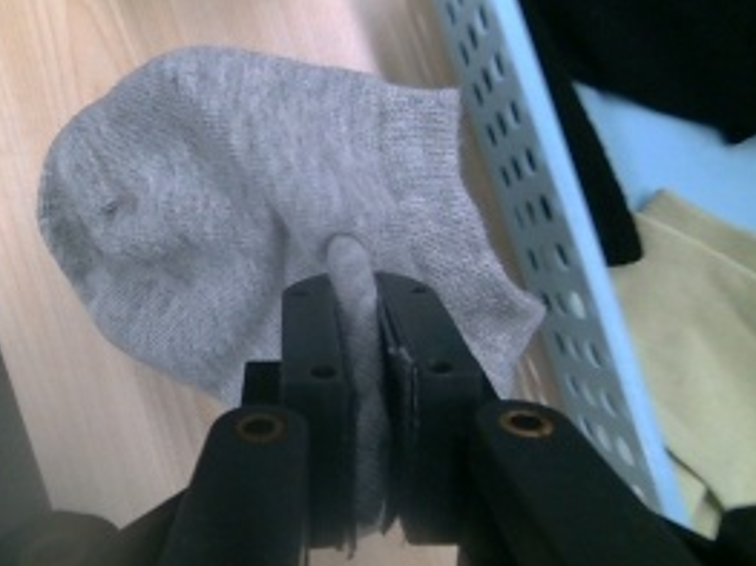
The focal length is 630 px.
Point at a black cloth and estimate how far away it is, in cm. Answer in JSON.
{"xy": [745, 38], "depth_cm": 21.9}
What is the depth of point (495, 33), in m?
0.18
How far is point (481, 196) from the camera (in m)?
0.24
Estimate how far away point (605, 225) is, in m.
0.22
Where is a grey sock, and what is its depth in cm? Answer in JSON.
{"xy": [254, 170], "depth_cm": 14.3}
